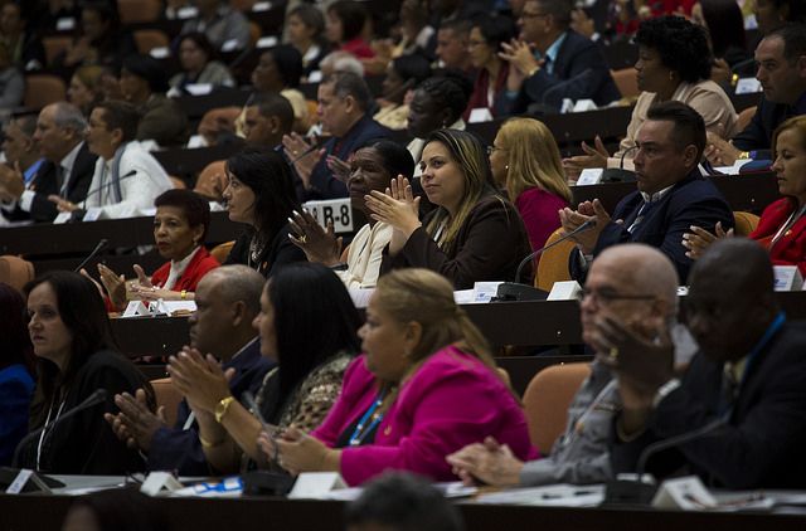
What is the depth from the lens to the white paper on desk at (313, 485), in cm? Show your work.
Edges: (293, 486), (346, 486)
True size across the view ≈ 10.4 cm
Size in pixels = 346 - 293 = 53 px
Focal length ≈ 3060 px
Distance = focal length * true size / size in pixels = 3060 * 10.4 / 53 = 600.5 cm
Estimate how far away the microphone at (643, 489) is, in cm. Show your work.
Edges: (628, 504), (726, 415)
True size across the view ≈ 22.3 cm
Size in pixels = sqrt((726 - 628)^2 + (504 - 415)^2) = 132 px
Distance = focal length * true size / size in pixels = 3060 * 22.3 / 132 = 517.0 cm
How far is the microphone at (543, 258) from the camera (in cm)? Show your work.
Edges: (499, 301), (592, 220)
True size across the view ≈ 34.1 cm
Size in pixels = sqrt((592 - 499)^2 + (301 - 220)^2) = 123 px
Distance = focal length * true size / size in pixels = 3060 * 34.1 / 123 = 848.3 cm
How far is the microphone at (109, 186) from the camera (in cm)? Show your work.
Edges: (82, 208), (136, 171)
True size across the view ≈ 30.3 cm
Size in pixels = sqrt((136 - 82)^2 + (208 - 171)^2) = 65 px
Distance = focal length * true size / size in pixels = 3060 * 30.3 / 65 = 1426.4 cm
